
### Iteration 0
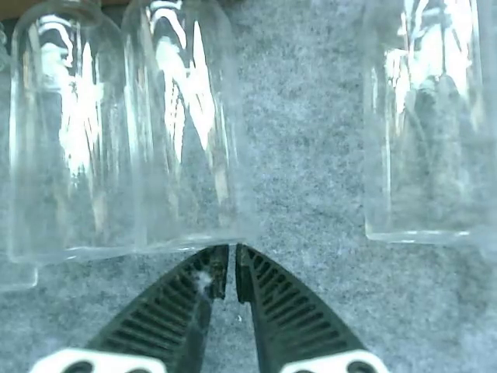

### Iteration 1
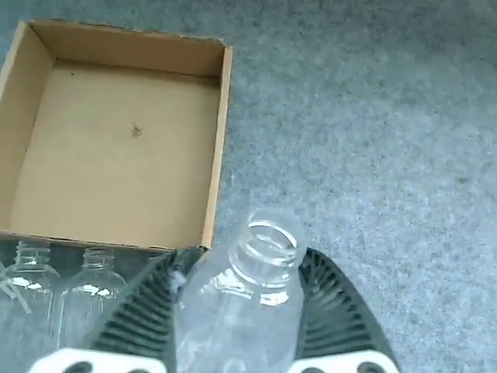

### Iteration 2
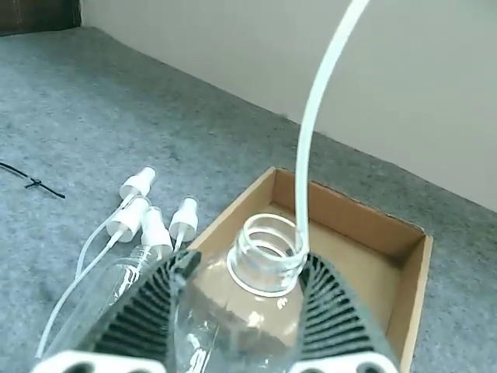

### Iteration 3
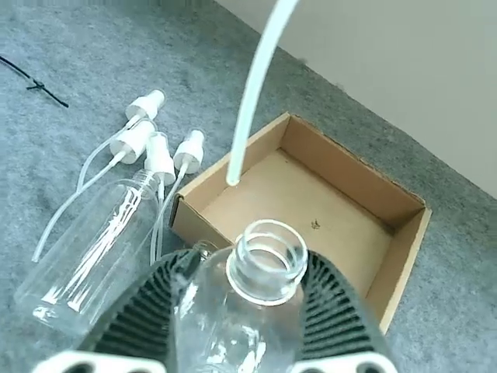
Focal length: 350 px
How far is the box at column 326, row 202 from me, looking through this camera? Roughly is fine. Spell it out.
Thirty-two centimetres
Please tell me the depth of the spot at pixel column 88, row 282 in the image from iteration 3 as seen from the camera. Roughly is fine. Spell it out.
Twenty-one centimetres
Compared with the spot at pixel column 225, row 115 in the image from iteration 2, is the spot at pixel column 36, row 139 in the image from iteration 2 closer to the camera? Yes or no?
Yes
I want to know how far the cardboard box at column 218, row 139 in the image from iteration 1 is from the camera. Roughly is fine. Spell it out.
Twenty-four centimetres
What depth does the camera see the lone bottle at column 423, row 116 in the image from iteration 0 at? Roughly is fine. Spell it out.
Fourteen centimetres
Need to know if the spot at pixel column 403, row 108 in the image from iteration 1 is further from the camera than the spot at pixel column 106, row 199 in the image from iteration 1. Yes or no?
Yes
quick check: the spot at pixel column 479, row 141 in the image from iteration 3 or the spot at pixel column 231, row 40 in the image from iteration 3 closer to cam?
The spot at pixel column 479, row 141 in the image from iteration 3
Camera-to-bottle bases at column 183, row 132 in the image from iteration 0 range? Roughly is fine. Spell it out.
Fifteen centimetres
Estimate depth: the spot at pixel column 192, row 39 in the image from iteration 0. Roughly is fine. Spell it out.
Thirteen centimetres
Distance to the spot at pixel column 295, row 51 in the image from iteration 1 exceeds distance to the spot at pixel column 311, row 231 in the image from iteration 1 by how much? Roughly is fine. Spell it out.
Five centimetres
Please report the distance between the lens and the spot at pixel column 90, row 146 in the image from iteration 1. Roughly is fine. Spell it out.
Twenty-seven centimetres
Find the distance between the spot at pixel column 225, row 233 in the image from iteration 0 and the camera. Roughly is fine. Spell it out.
Fourteen centimetres
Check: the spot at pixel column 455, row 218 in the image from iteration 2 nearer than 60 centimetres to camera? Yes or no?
Yes
